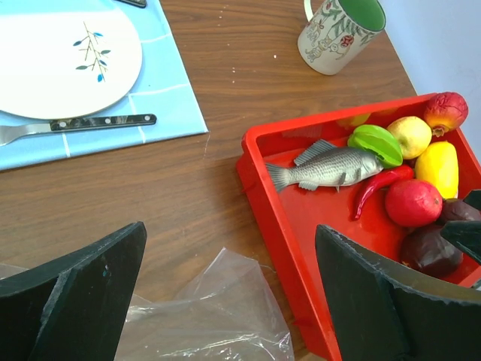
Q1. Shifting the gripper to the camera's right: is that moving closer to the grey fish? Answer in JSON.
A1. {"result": "yes"}

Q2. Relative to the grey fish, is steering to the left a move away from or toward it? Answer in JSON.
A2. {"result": "away from"}

